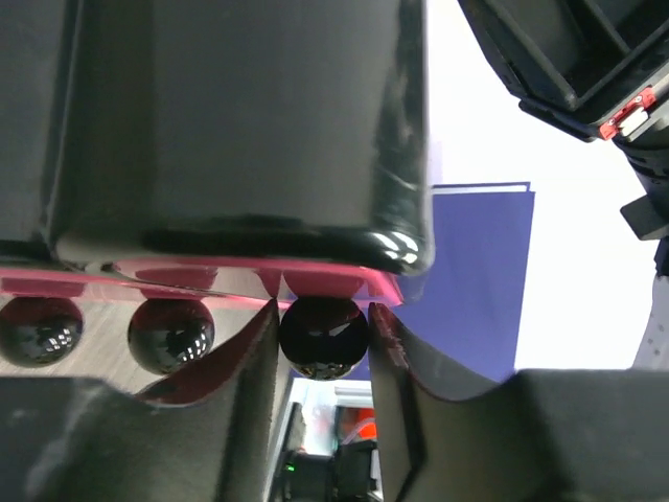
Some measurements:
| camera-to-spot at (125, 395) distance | 41mm |
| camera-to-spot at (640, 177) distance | 201mm |
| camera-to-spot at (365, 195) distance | 67mm |
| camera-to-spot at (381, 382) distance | 110mm |
